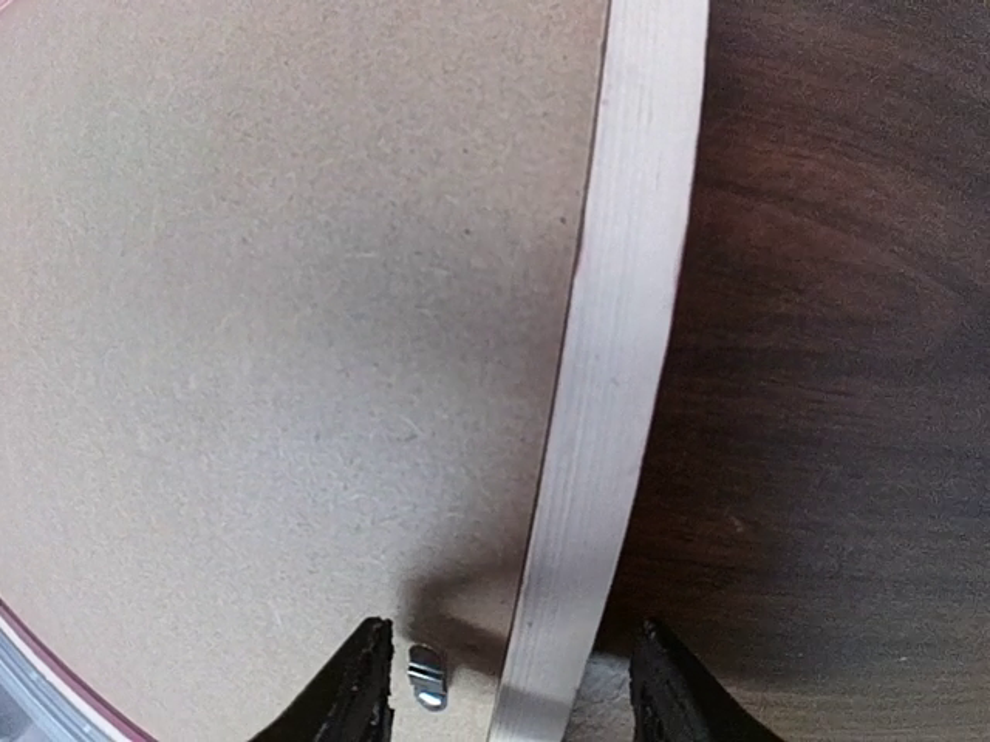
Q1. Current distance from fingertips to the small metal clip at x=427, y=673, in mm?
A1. 26

